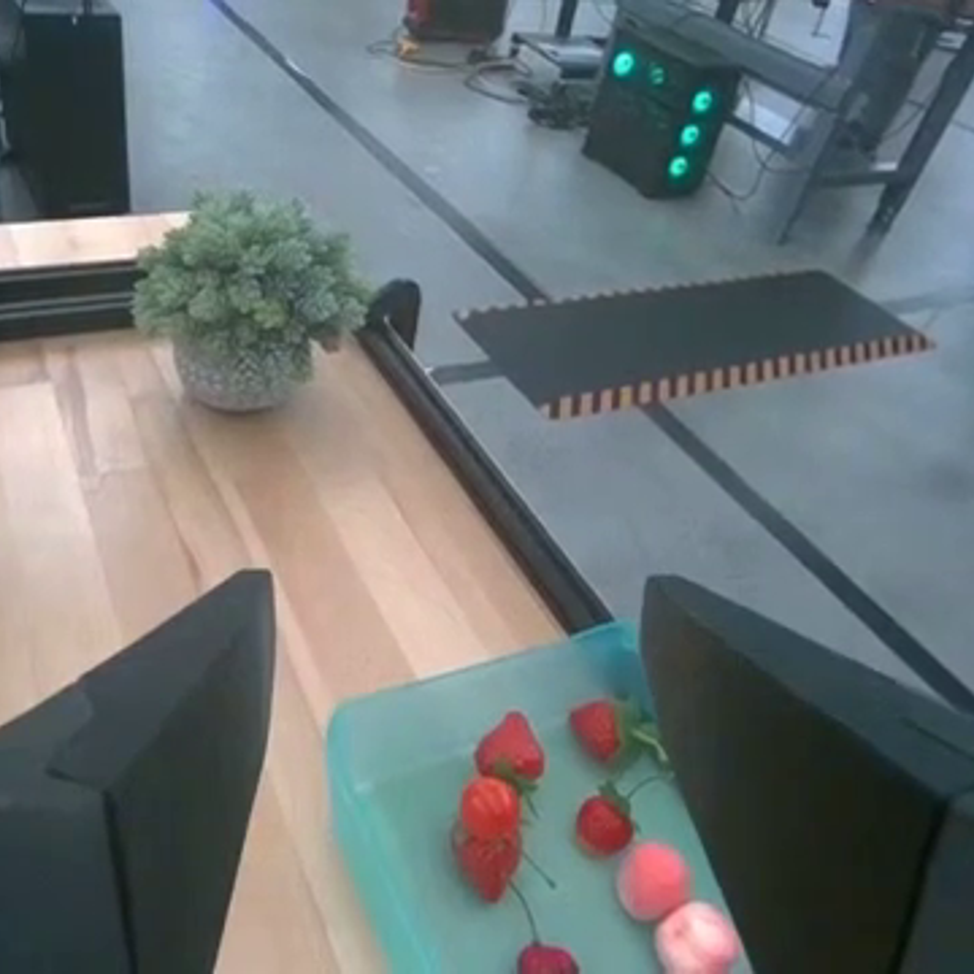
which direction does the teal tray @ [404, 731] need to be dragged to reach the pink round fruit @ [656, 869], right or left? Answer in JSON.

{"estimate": "right"}

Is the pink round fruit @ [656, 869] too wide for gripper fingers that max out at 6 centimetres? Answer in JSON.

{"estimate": false}

